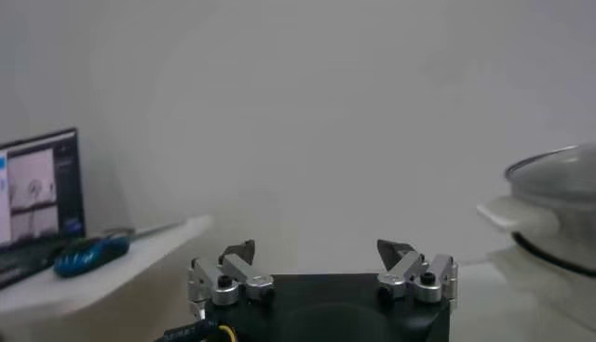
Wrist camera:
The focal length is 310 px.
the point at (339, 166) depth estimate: 0.638 m
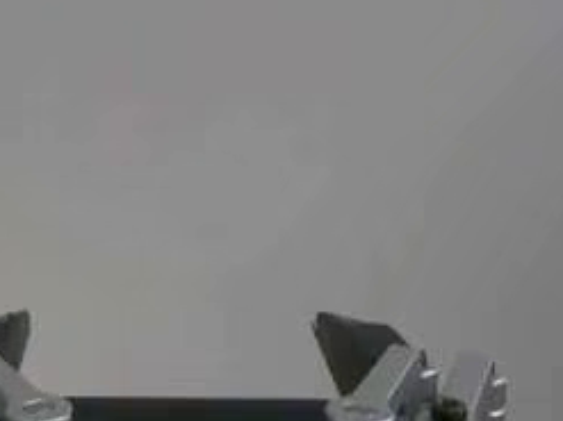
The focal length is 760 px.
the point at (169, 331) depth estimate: 0.600 m
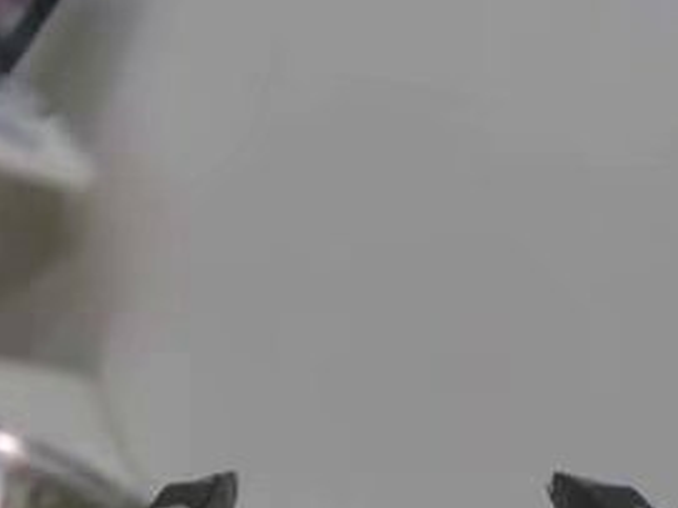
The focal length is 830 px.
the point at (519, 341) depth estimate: 0.526 m
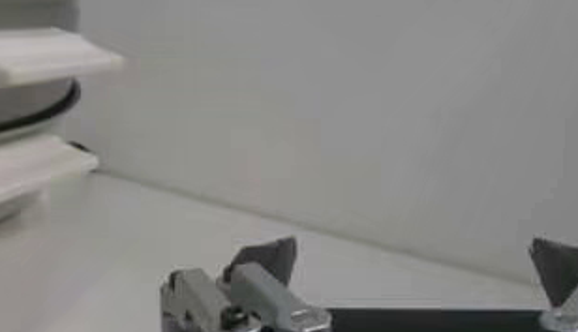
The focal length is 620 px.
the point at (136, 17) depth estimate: 0.648 m
